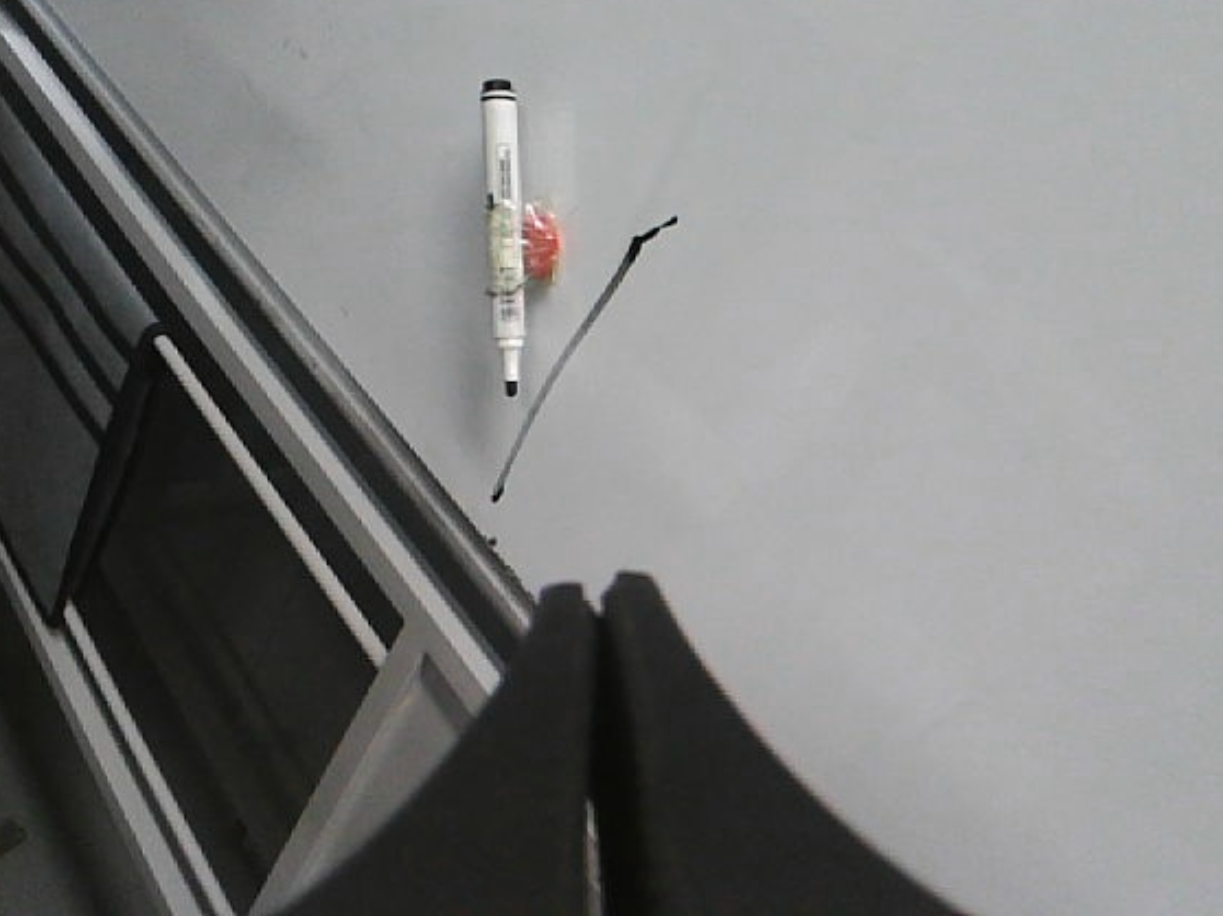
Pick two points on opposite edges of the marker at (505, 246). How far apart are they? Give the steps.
Physical size ≈ 13.7 cm
Endpoints: (498, 79), (512, 394)
Size in the image = √((512 - 498)² + (394 - 79)²) = 315 px
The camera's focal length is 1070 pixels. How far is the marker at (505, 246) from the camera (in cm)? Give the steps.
Depth = focal length × physical size / size in the image = 1070 × 13.7 / 315 = 46.5 cm
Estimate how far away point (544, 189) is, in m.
0.478
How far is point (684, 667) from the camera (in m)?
0.093
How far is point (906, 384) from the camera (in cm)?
37.2
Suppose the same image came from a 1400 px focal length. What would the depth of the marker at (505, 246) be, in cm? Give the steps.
Depth = focal length × physical size / size in the image = 1400 × 13.7 / 315 = 60.9 cm
